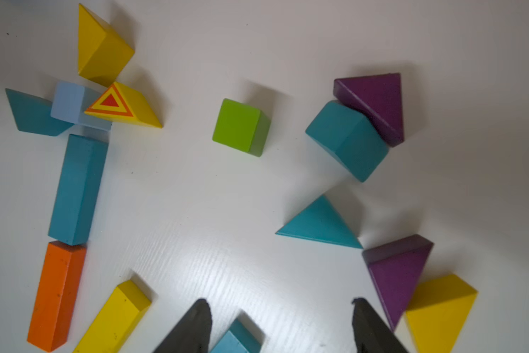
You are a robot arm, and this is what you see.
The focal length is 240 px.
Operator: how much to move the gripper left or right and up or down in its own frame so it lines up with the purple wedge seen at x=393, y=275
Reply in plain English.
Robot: You'd move 0.070 m right and 0.026 m down.
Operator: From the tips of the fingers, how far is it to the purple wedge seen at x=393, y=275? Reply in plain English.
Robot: About 0.087 m straight-line.
